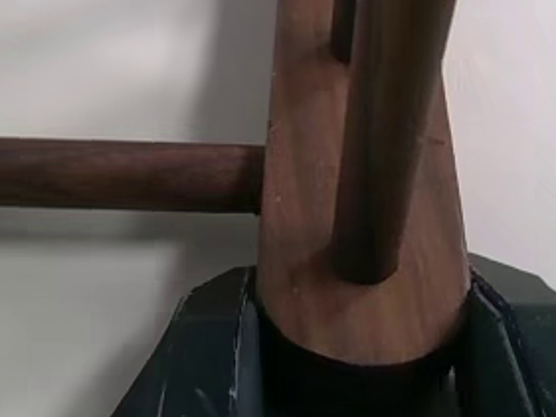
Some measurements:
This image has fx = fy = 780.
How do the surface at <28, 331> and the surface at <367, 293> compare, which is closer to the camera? the surface at <367, 293>
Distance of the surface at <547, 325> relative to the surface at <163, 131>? 7.5 cm
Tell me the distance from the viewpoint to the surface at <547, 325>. 7.4 cm
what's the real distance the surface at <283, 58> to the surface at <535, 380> 5.8 cm
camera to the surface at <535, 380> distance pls 6.9 cm
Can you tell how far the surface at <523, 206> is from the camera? 11.8 cm
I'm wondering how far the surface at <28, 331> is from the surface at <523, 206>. 7.3 cm
